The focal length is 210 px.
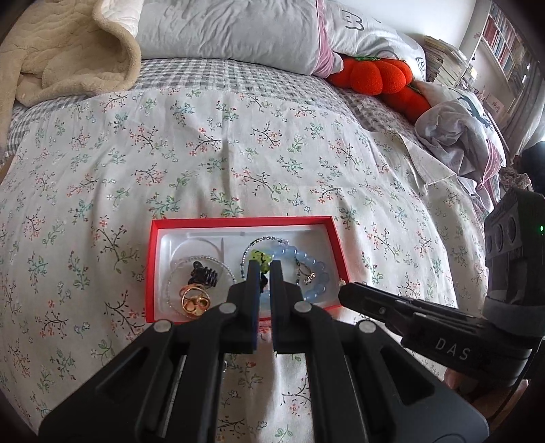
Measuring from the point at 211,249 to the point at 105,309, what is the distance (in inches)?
5.37

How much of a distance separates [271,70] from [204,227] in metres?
0.58

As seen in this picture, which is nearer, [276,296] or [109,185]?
[276,296]

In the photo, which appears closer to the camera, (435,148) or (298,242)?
(298,242)

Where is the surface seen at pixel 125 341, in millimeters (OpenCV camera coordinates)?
(-134, 123, 143)

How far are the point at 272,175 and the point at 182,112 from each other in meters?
0.19

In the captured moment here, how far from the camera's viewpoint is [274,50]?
0.47 m

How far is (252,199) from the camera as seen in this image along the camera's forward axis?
0.878ft

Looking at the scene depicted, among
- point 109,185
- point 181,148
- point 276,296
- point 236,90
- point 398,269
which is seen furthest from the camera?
point 236,90

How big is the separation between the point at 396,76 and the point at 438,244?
1.933ft

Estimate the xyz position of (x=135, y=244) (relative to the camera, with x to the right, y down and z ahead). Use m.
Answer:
(-0.146, 0.033, 0.206)

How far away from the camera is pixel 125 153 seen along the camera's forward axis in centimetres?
28.8

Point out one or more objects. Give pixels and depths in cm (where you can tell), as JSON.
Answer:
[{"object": "small silver charm", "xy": [308, 278], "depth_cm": 18.9}, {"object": "blue bead bracelet", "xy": [307, 258]}, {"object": "thin seed-bead chain", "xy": [249, 243]}, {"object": "gold ring", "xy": [194, 302]}, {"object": "beige blanket", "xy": [64, 50]}, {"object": "green bead bracelet", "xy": [260, 257]}]

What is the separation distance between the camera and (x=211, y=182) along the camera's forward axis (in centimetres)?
27.7

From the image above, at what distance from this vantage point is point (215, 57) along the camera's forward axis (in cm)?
49.2

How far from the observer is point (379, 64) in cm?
51.9

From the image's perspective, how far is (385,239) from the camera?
11.45 inches

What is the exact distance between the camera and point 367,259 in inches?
9.86
